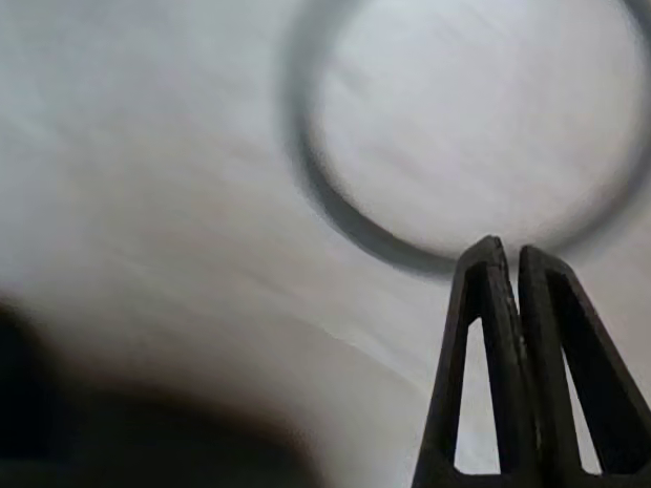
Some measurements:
Could you tell me how far apart pixel x=584, y=158 and pixel x=244, y=98 really are? (Unit: inches) Just the number.
9.3
What's farther from the viewpoint: pixel x=244, y=98 or pixel x=252, y=423?
pixel x=252, y=423
Compared with pixel x=588, y=229, is pixel x=352, y=473 closer to the camera?
no
